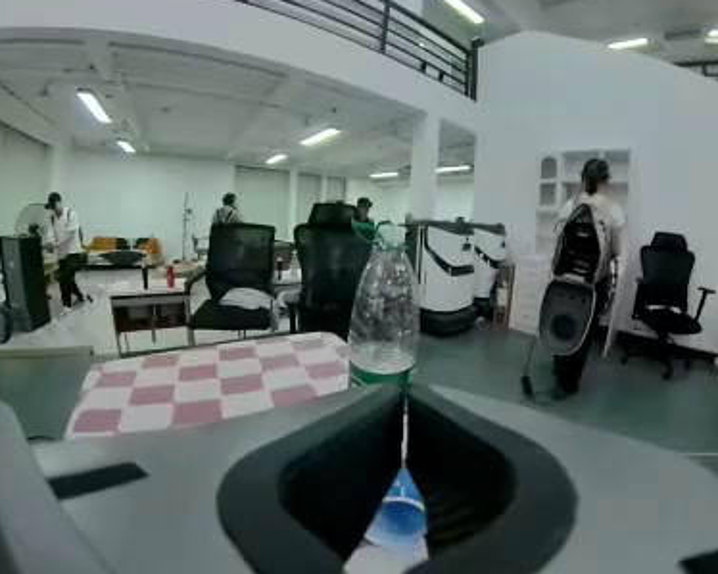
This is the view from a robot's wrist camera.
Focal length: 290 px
Input: From where the camera stands, is point x=670, y=192 or the blue cup @ x=396, y=513 closer?
Output: blue cup @ x=396, y=513
Input: Compute the depth of point x=233, y=256 in camera coordinates. Give it in feet.
Output: 6.8
Input: depth from camera for point x=361, y=56
Give it in feet.
Output: 7.7
Input: Depth order question: does point x=308, y=8 come after point x=498, y=62 going away from the camera?
Output: No.
